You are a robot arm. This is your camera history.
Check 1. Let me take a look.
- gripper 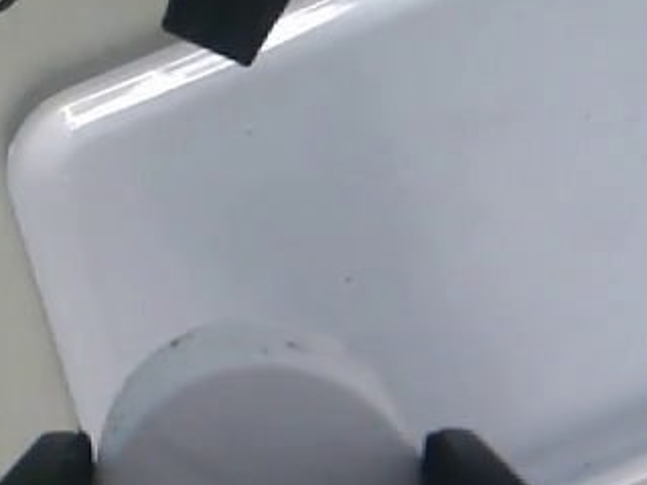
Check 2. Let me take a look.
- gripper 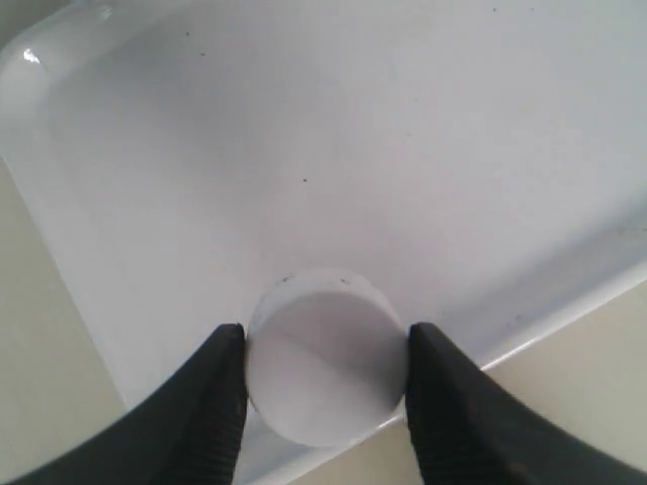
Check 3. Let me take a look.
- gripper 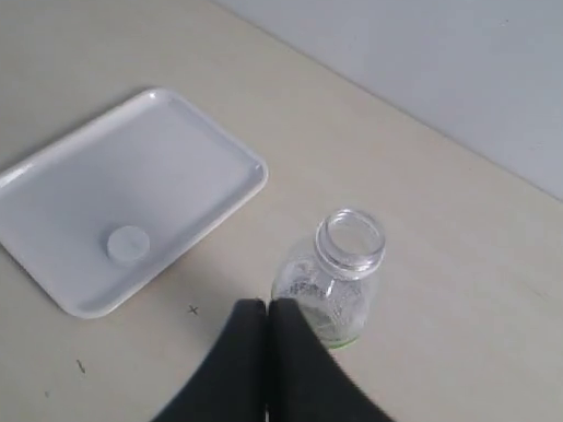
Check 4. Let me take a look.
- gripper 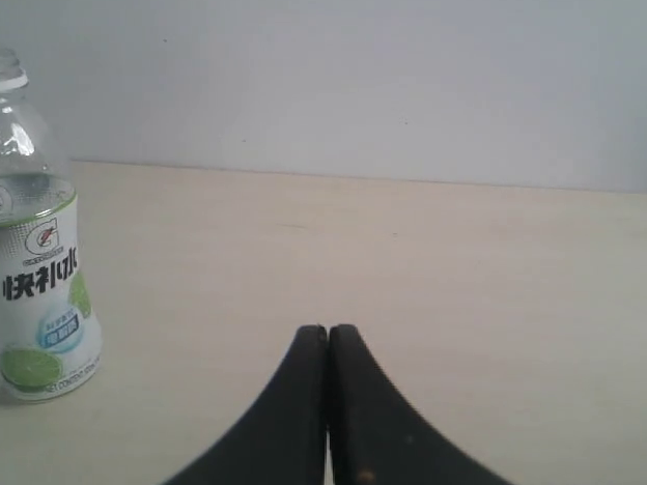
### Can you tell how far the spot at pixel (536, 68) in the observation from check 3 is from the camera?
0.570 meters

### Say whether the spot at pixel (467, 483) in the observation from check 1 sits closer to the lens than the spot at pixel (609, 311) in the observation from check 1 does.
yes

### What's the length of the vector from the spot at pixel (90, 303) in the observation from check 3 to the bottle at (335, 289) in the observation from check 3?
0.267 meters

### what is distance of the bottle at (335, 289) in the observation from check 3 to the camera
0.327 meters

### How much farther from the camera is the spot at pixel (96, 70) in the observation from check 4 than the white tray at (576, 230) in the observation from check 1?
0.295 meters

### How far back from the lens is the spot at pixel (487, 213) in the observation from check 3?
0.634 meters

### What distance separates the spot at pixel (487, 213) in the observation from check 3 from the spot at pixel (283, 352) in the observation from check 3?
0.591 meters

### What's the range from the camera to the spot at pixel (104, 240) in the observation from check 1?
0.351 meters

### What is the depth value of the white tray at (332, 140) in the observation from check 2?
0.196 meters

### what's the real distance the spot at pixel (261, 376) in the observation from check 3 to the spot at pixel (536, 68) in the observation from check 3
0.575 meters

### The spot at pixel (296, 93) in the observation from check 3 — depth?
0.701 meters

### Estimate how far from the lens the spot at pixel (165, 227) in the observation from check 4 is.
0.566 meters

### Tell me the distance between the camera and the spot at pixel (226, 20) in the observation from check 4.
0.596 meters

